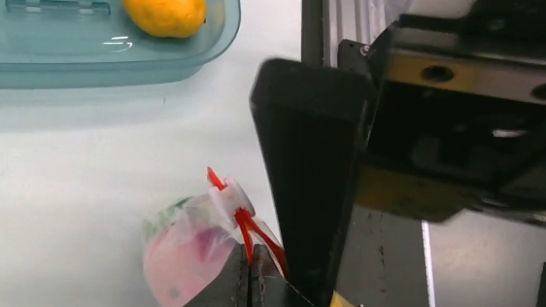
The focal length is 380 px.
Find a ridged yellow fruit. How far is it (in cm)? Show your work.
Location: (166, 7)
Opposite edges: (123, 5), (205, 5)
Size in the image = 205 - 123 = 82 px
Actual size ~ 8.8 cm
Distance from the camera = focal length * actual size / size in the image = 380 * 8.8 / 82 = 40.8 cm
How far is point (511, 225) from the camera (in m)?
0.508
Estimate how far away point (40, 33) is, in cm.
40.3
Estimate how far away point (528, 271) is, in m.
0.494
